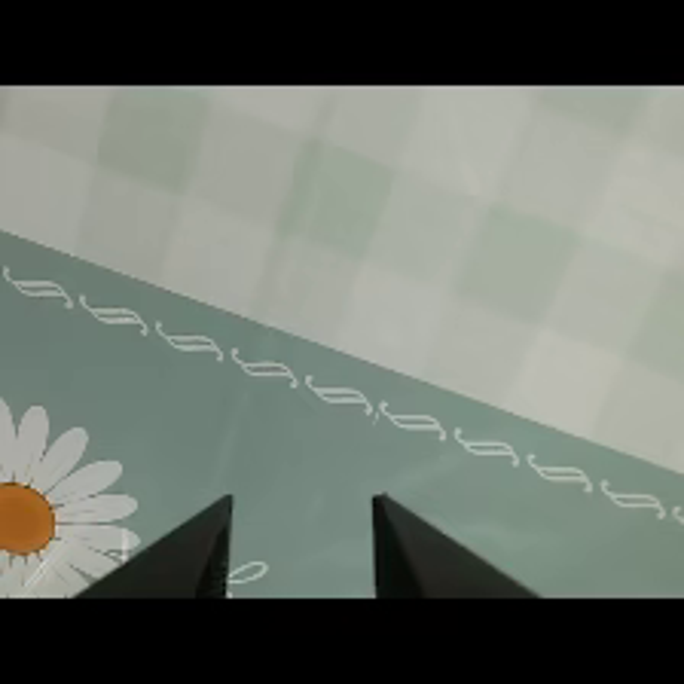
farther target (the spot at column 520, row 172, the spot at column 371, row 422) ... the spot at column 371, row 422
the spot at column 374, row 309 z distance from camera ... 31 centimeters
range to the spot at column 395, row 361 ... 31 centimeters
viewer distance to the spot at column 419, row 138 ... 28 centimeters
